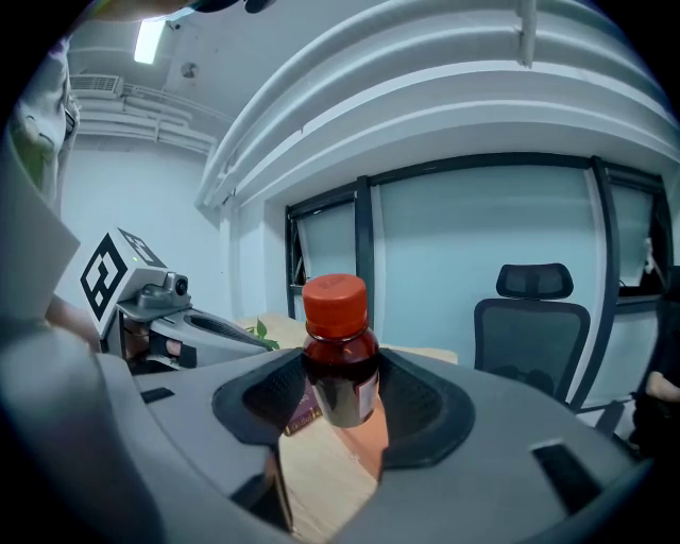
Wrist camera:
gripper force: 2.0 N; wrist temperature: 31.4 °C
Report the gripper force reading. The gripper force reading is 2.0 N.
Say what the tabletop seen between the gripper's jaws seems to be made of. It seems to be made of light-coloured wood or a wood-look material.
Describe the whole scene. A gripper holds a small dark bottle with an orange-red cap above a light wooden table. Behind it is a pale room with frosted window panels in dark frames, a black mesh-backed office chair and exposed pipes near the ceiling. To the left is another gripper-like device with a camera and a cube bearing black-and-white markers.
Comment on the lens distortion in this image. Strong fisheye curvature with dark corners.
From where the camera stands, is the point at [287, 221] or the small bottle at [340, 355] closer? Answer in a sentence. The small bottle at [340, 355] is nearer.
